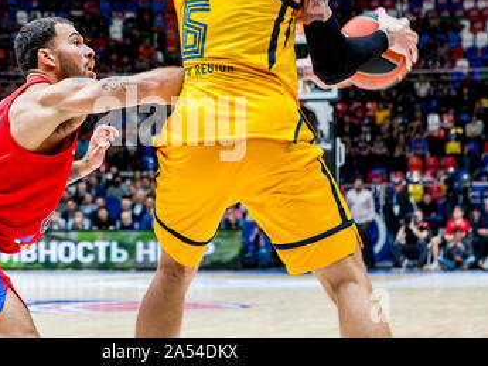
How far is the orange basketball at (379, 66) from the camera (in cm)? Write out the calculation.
Endpoints: (373, 11), (373, 90)
Physical span: about 33.1 cm
Span in the image = 90 - 11 = 79 px
Focal length: about 850 px
Distance = focal length * physical span / span in the image = 850 * 33.1 / 79 = 356.1 cm
